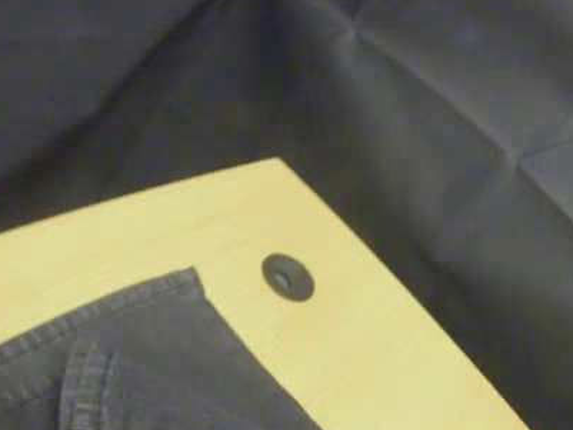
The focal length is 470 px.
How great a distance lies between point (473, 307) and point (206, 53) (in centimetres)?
90.8

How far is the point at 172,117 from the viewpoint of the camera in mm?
1172

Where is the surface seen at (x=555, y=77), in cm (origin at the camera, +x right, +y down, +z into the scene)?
(43.4, -27.0, 62.5)

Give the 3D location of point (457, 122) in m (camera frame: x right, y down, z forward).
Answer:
(0.295, -0.190, 0.742)

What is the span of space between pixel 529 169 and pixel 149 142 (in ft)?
3.13

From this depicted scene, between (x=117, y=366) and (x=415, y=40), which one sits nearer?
(x=117, y=366)

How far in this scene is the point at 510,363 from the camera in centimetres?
66.7

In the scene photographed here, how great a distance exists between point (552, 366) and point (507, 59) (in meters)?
0.58

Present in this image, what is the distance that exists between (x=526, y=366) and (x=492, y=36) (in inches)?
25.14

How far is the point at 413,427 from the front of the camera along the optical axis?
0.40m

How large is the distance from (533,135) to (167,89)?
0.89 meters

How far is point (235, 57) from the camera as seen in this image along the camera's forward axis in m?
1.05

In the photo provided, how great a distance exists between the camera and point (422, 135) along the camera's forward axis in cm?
78.4

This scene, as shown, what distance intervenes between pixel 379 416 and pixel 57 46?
3.018 ft

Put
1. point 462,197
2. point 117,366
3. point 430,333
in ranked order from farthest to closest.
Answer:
point 462,197, point 430,333, point 117,366

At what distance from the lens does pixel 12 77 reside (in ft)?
2.50

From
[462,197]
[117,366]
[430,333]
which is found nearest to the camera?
[117,366]

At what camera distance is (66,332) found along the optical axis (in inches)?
11.39

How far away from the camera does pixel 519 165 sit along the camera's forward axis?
0.67 m

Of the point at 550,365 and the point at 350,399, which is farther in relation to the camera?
the point at 550,365

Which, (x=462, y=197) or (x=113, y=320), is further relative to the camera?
(x=462, y=197)

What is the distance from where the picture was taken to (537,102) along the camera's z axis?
0.65 m

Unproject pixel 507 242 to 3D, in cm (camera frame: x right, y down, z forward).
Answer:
(36.1, 3.9, 68.3)
